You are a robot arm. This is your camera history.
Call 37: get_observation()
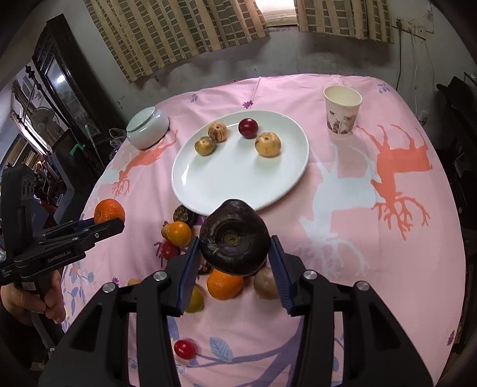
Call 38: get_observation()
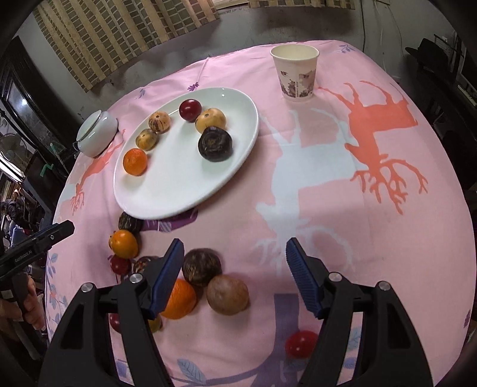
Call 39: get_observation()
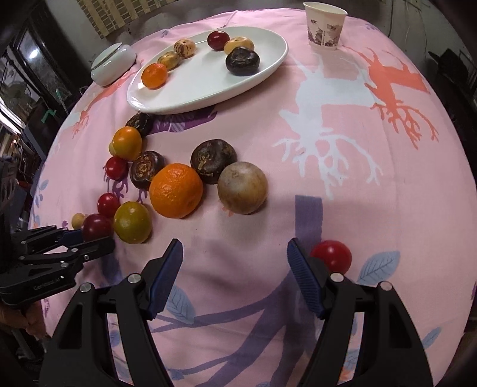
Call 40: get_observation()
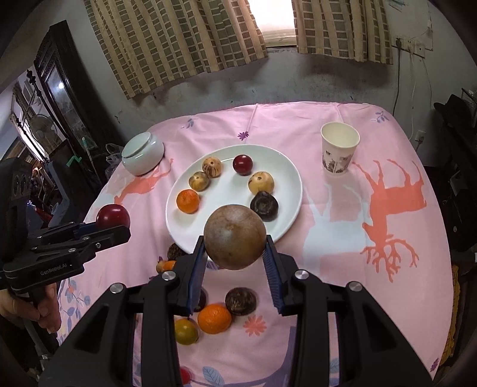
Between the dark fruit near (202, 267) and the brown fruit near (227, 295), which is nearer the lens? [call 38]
The brown fruit.
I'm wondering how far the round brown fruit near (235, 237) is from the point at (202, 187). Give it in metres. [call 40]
0.285 m.
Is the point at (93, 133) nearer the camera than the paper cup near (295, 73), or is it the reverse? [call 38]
The paper cup near (295, 73).
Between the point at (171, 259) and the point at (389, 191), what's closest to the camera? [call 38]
The point at (171, 259).
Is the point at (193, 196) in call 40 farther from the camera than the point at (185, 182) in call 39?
Yes.
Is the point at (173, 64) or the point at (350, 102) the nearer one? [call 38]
The point at (350, 102).
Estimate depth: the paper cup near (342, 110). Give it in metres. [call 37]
0.246 m.
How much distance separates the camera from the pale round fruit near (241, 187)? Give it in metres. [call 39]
0.131 m.
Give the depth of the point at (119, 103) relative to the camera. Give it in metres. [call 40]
1.096 m.
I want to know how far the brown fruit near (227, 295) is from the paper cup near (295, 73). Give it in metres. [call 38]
0.282 m.
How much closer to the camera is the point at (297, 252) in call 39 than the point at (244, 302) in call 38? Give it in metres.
0.047 m.
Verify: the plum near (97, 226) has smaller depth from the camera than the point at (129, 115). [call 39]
Yes.
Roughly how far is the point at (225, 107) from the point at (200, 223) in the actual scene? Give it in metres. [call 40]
0.928 m.
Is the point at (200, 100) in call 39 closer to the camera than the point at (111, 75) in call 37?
Yes.
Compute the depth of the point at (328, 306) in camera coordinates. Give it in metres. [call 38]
0.060 m.
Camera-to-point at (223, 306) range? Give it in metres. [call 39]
0.132 m.
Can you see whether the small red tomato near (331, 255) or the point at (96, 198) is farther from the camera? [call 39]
The point at (96, 198).
